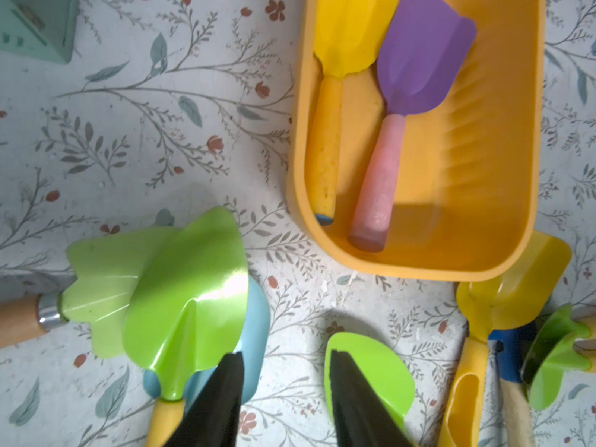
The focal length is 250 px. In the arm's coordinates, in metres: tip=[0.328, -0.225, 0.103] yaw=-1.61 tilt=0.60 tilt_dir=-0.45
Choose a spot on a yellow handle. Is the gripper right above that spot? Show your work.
Yellow handle: at (463, 412)
Spot straight below the gripper: (251, 309)
Error right in the image: about 0.169 m
Error up in the image: about -0.085 m
Image right, in the arm's axes = (cos(yaw), sin(yaw)) = (cos(-1.61), sin(-1.61)) = (-0.039, -0.999)
Image up, in the arm's axes = (-sin(yaw), cos(yaw)) = (0.999, -0.039)
Move = error right * image right + error up * image up = 0.169 * (-0.039, -0.999) + (-0.085) * (0.999, -0.039) = (-0.092, -0.166) m
Goal = tip + move = (0.328, -0.225) + (-0.092, -0.166) = (0.236, -0.391) m
Length of the move = sqrt((-0.092)^2 + (-0.166)^2) = 0.190 m
Lined up (within 0.02 m)? 0.190 >= 0.02, so no
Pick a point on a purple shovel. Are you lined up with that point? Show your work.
Purple shovel: at (428, 41)
Spot straight below the gripper: (251, 309)
Error right in the image: about 0.140 m
Error up in the image: about 0.195 m
Image right, in the arm's axes = (cos(yaw), sin(yaw)) = (cos(-1.61), sin(-1.61)) = (-0.039, -0.999)
Image up, in the arm's axes = (-sin(yaw), cos(yaw)) = (0.999, -0.039)
Move = error right * image right + error up * image up = 0.140 * (-0.039, -0.999) + 0.195 * (0.999, -0.039) = (0.189, -0.147) m
Goal = tip + move = (0.328, -0.225) + (0.189, -0.147) = (0.517, -0.372) m
Length of the move = sqrt(0.189^2 + (-0.147)^2) = 0.239 m
Lined up (within 0.02 m)? 0.239 >= 0.02, so no
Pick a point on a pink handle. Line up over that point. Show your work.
Pink handle: at (366, 238)
Spot straight below the gripper: (251, 309)
Error right in the image: about 0.070 m
Error up in the image: about 0.046 m
Image right, in the arm's axes = (cos(yaw), sin(yaw)) = (cos(-1.61), sin(-1.61)) = (-0.039, -0.999)
Image up, in the arm's axes = (-sin(yaw), cos(yaw)) = (0.999, -0.039)
Move = error right * image right + error up * image up = 0.070 * (-0.039, -0.999) + 0.046 * (0.999, -0.039) = (0.043, -0.072) m
Goal = tip + move = (0.328, -0.225) + (0.043, -0.072) = (0.371, -0.297) m
Length of the move = sqrt(0.043^2 + (-0.072)^2) = 0.084 m
Lined up to begin with (within 0.02 m)? 0.084 >= 0.02, so no
